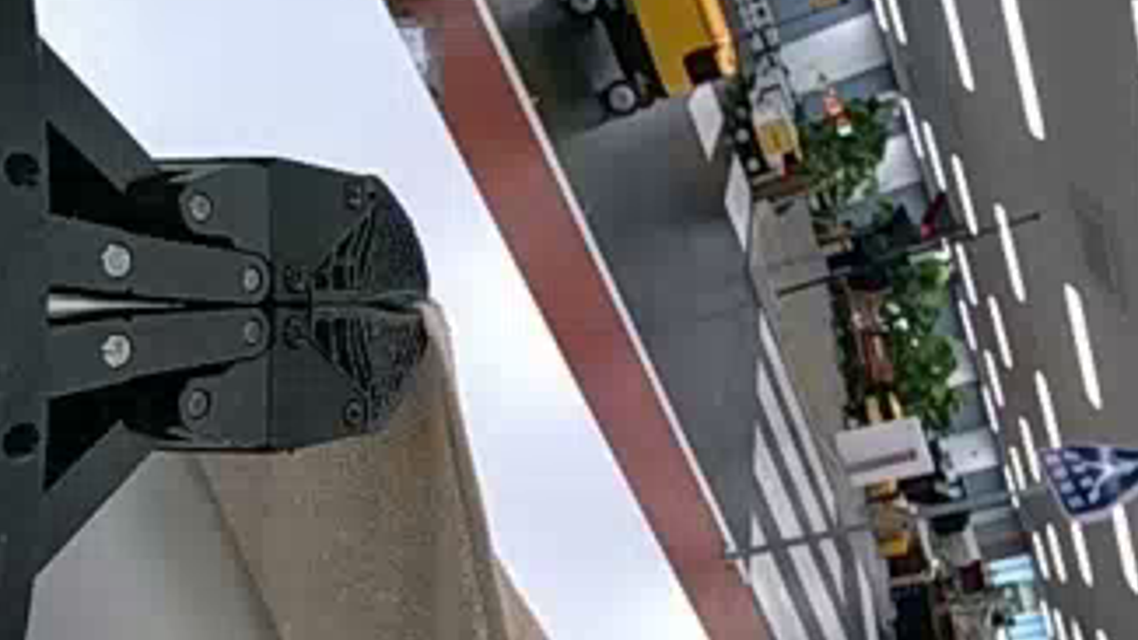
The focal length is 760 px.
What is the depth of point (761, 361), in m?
6.210
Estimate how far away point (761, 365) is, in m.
6.174
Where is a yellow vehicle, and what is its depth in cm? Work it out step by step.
Pixel: (653, 5)
Edge pixels: (614, 41), (719, 3)
Span in the image = √((719 - 614)² + (41 - 3)²) = 112 px
Physical span ≈ 60.3 cm
Distance from the camera = focal length · physical span / span in the image = 760 · 60.3 / 112 = 409.2 cm
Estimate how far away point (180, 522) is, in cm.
31.9
